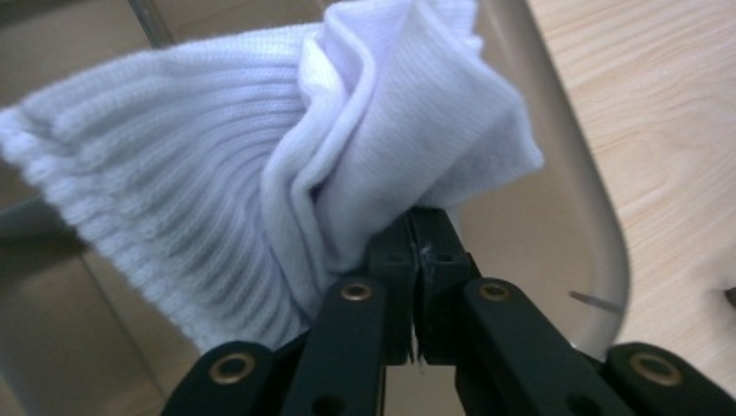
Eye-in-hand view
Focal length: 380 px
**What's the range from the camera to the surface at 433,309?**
Depth: 7.9cm.

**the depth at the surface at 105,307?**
Depth: 12.4cm.

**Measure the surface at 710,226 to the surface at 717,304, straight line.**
I'd say 3.9cm.

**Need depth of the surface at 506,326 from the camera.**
Approximately 6.2cm.

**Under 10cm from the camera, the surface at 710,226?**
Nope

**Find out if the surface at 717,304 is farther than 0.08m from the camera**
Yep

